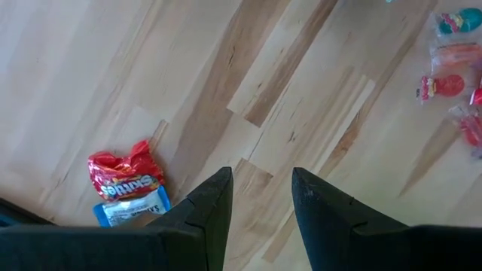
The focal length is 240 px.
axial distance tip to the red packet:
13.0cm
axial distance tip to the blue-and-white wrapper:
12.6cm
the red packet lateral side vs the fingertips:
left
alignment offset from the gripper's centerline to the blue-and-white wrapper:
left 13.5cm; down 11.3cm
